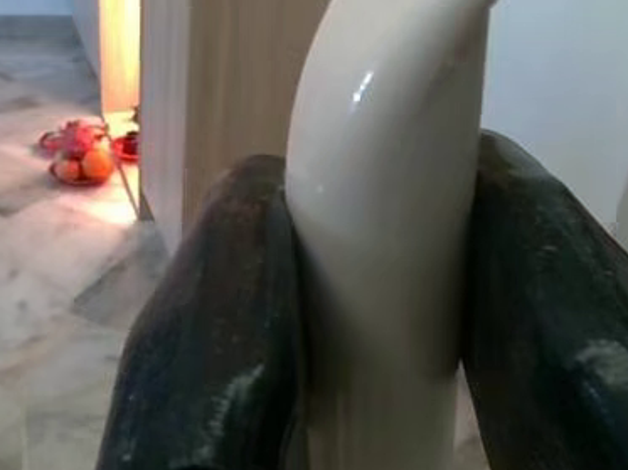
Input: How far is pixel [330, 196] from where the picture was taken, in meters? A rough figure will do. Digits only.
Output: 0.07
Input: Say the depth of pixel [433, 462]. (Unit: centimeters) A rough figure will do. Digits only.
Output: 10
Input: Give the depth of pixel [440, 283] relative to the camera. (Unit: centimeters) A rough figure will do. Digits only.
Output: 7
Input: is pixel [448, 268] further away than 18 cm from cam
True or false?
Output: False
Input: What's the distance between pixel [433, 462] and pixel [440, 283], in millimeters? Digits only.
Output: 35
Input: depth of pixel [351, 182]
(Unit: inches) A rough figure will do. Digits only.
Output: 3
